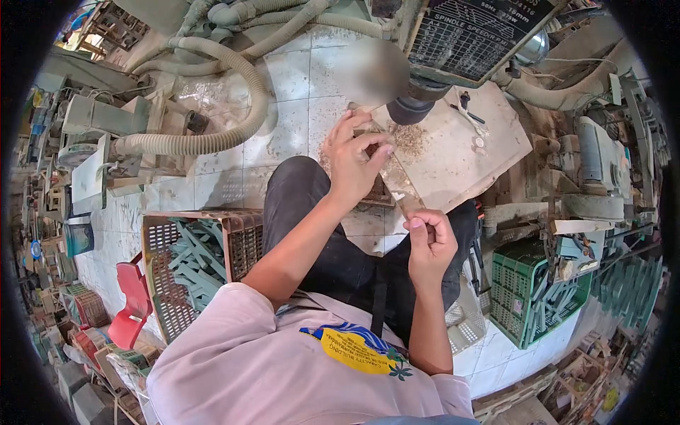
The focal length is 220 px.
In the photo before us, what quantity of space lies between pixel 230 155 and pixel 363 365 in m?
0.95

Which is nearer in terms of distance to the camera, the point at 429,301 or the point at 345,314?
the point at 429,301

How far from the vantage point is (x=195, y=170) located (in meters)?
0.88

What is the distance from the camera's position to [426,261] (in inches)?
11.59

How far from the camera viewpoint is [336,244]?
0.48 meters

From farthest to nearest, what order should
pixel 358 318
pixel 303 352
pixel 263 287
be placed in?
pixel 358 318 → pixel 263 287 → pixel 303 352

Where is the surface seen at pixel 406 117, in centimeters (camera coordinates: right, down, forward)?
(7.5, -11.7, 23.2)

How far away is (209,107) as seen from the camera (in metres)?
0.85

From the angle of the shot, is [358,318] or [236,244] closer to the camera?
[358,318]

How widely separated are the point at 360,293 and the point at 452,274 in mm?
226

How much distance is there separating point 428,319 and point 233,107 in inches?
43.15

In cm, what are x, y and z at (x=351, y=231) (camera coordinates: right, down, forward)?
(3.2, 6.2, 87.0)

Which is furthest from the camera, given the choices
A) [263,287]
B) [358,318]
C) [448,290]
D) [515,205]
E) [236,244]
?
[515,205]

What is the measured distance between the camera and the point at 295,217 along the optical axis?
48.4 cm

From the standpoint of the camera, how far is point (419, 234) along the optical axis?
0.976ft

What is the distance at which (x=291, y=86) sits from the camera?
837 millimetres

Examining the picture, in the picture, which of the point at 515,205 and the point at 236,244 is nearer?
the point at 236,244

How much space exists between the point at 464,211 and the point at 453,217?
0.116 ft

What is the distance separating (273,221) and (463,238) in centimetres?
45.4

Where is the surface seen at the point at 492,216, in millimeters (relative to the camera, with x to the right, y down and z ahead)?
(635, 2, 775)

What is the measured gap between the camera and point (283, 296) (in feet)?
1.21

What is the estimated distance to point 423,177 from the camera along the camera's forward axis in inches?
14.31

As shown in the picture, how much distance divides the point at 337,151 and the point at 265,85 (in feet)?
2.62
